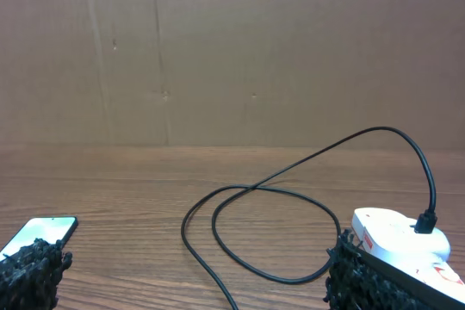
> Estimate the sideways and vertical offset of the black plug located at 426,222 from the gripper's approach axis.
Right by 21.9 cm, then down by 10.0 cm.
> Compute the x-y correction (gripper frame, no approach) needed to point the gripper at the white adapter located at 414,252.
Right by 20.6 cm, then down by 12.5 cm.
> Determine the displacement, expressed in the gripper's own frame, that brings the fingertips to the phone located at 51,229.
Left by 21.1 cm, then down by 19.0 cm, then forward by 24.0 cm.
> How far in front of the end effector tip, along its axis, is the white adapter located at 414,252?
13.2 cm.
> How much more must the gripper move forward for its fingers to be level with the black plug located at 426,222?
14.5 cm.
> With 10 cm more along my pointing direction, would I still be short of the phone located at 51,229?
Yep.
